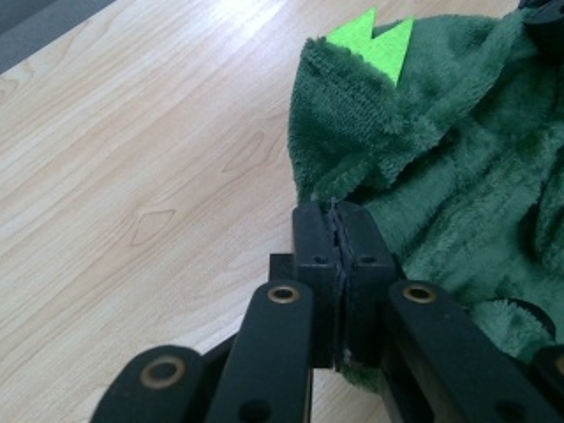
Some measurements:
line length the spike at (385,53) to the surface at (298,296): 0.093 m
the spike at (385,53) or the surface at (298,296) farther away: the spike at (385,53)
camera distance the surface at (203,122) minus the surface at (177,302): 0.049 m
excess range of the surface at (245,268) relative to the surface at (342,106): 0.101 m
farther from lens, the surface at (210,296) or the surface at (386,178): the surface at (210,296)
the surface at (342,106)–the surface at (386,178) distance: 0.024 m
the surface at (203,122)–the surface at (245,268) distance: 0.106 m
est. distance the surface at (210,296) to the surface at (177,302): 0.018 m
